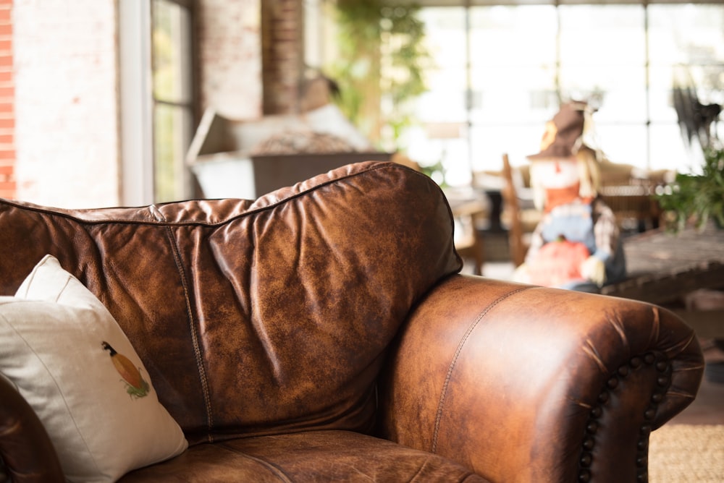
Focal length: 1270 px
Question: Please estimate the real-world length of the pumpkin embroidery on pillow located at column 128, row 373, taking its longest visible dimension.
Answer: 12 centimeters.

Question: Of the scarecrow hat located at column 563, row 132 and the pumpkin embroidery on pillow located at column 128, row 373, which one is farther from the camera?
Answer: The scarecrow hat.

